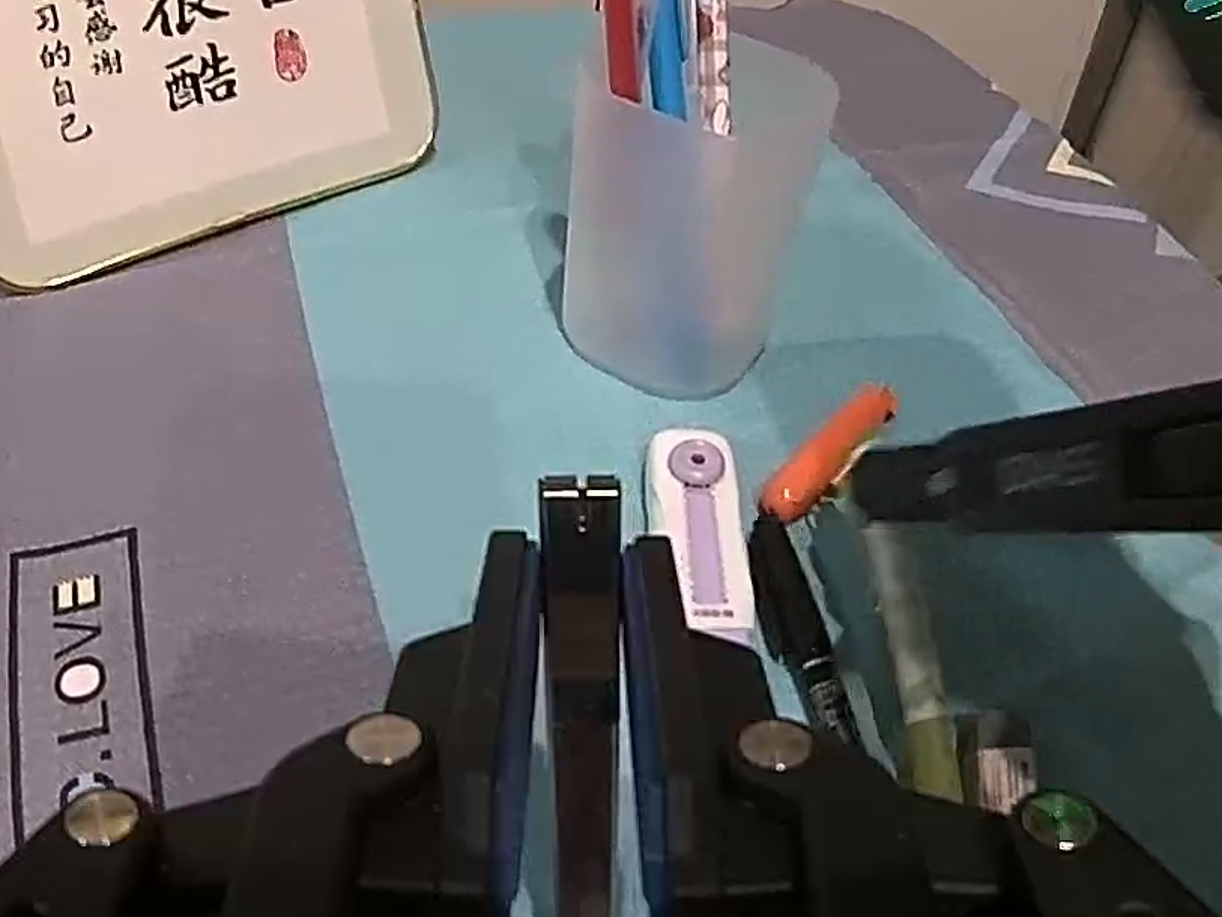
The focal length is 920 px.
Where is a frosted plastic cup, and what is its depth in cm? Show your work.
Position in the image: (681, 221)
Edges: (572, 177), (788, 242)
Size in pixels = sqrt((788 - 572)^2 + (242 - 177)^2) = 226 px
Actual size ≈ 6.5 cm
Distance = focal length * actual size / size in pixels = 920 * 6.5 / 226 = 26.5 cm
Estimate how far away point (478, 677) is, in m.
0.090
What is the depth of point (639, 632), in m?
0.103
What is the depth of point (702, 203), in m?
0.243
